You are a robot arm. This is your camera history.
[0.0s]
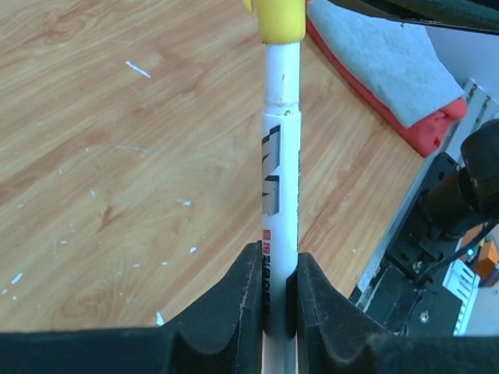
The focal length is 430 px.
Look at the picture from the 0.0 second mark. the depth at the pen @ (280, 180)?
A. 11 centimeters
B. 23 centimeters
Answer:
A.
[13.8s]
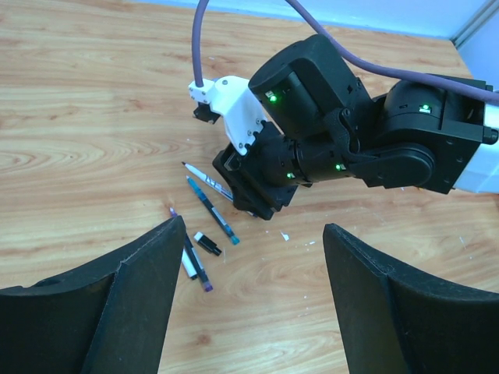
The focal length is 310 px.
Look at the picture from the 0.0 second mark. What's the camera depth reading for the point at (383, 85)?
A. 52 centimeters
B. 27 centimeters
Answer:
A.
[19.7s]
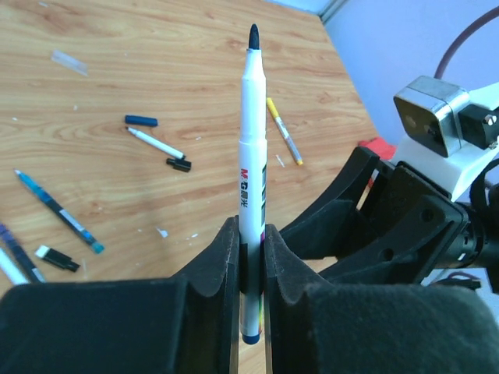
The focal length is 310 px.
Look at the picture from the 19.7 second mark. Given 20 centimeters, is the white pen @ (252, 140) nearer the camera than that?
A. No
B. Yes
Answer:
B.
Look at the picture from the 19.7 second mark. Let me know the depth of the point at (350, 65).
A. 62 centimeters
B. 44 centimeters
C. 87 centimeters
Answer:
C.
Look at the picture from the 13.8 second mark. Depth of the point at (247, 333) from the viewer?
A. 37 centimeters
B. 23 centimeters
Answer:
A.
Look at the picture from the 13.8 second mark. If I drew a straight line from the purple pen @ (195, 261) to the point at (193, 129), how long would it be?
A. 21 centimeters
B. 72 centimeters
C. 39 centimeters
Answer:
A.
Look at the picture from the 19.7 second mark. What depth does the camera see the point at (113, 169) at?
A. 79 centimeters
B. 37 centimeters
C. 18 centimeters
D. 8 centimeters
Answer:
B.
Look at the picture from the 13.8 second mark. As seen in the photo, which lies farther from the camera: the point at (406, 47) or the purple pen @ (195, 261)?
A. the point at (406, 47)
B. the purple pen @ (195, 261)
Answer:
A.
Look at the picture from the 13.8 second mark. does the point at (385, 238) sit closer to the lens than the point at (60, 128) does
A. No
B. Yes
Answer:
A.
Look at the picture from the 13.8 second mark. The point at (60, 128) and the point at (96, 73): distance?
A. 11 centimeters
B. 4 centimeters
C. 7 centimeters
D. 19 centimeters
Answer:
A.
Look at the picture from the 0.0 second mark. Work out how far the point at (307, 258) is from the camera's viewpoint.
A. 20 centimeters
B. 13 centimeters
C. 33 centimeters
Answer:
B.
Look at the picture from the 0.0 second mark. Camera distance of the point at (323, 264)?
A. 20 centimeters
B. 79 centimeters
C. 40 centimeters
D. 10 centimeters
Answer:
C.
